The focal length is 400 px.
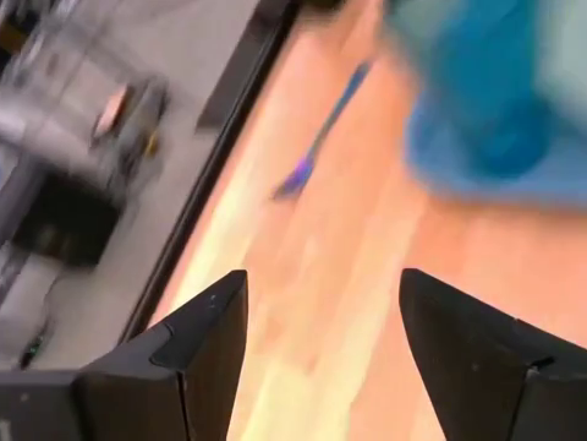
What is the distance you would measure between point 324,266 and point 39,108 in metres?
2.991

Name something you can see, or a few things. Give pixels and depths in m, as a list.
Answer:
- fork (322,129): 0.477 m

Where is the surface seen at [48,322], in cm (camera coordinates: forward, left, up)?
(248.2, 156.8, -65.3)

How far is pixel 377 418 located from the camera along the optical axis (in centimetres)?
29.9

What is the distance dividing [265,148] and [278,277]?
188 millimetres

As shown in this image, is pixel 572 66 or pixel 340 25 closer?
pixel 572 66

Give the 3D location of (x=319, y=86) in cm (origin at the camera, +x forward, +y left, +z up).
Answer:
(51.6, -3.4, 17.4)

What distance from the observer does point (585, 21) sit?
1.077ft

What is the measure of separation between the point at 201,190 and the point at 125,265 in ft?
6.254

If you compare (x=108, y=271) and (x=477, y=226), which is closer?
(x=477, y=226)

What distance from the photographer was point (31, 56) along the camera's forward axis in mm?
2493

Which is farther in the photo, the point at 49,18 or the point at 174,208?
the point at 49,18

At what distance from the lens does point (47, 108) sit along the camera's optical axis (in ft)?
8.908

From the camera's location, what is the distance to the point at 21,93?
2.454 meters

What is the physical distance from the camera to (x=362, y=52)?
0.498 metres

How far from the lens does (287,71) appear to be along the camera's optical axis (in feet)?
1.871

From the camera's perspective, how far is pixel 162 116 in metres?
2.764

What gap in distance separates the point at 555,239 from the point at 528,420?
0.898 ft
